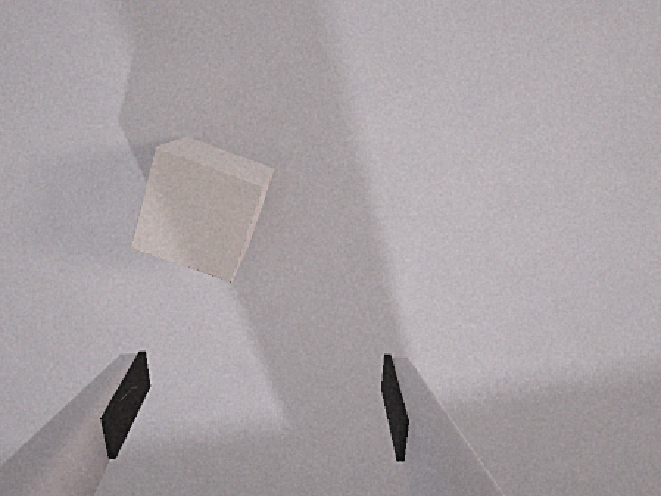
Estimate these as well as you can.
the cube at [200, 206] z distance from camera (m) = 0.217
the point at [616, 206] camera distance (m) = 0.275
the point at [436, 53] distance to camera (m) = 0.246
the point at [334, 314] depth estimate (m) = 0.294
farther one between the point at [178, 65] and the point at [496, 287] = point at [496, 287]
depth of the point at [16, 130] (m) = 0.254
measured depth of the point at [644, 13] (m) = 0.242
